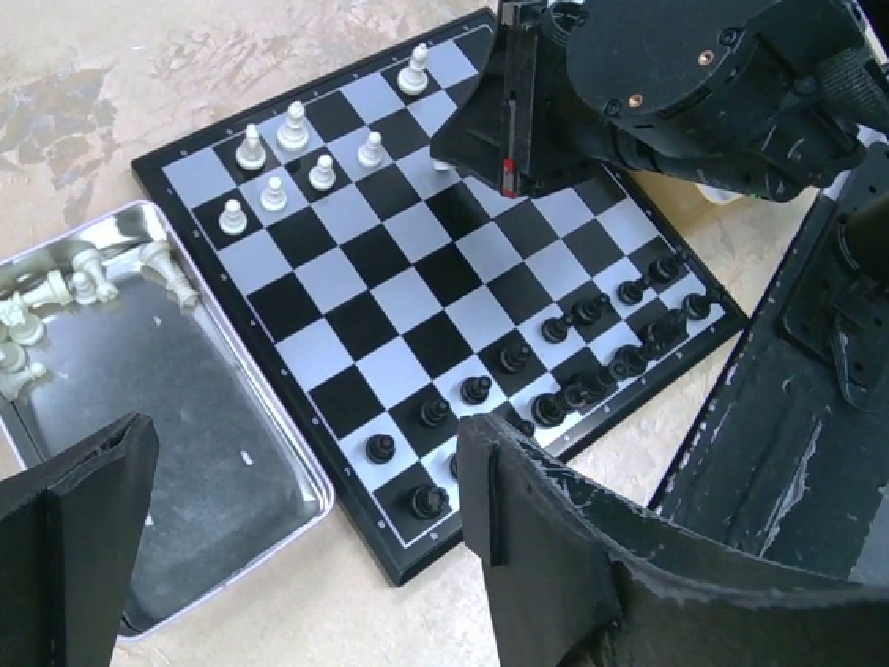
(1) Left or right: which way must the jaws travel to line up with the metal tin at 147,358?
Solution: left
(2) Looking at this frame, how far are the fingertips from the board at 407,272 (mm)?
Solution: 263
(3) tcp to the metal tin at 147,358 along the approach axis, how far
(in mm)
Solution: 153
(4) The toppled white pawn at 13,382 sideways from the fingers: how far (mm)? Count right as positive.
Solution: -166
(5) would 300 millimeters of forward travel leave the gripper short of the toppled white pawn at 13,382
Solution: No
